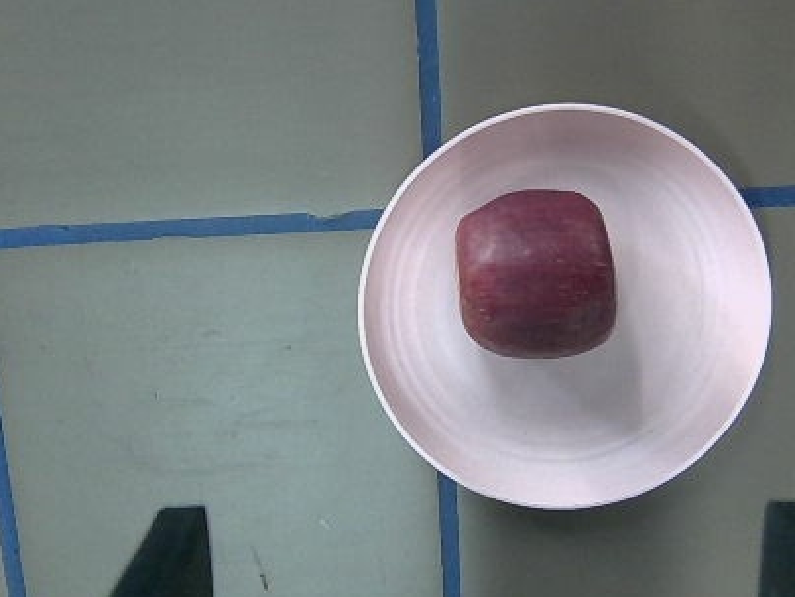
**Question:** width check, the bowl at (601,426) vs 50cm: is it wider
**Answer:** no

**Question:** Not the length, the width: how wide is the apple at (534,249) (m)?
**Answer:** 0.064

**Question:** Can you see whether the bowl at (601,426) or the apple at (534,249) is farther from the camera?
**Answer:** bowl

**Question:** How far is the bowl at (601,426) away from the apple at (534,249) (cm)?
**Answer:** 12.9

